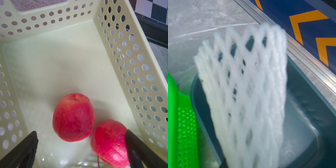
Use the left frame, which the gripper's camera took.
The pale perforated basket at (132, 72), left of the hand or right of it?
right
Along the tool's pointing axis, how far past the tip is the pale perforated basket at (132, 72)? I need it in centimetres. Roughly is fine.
8
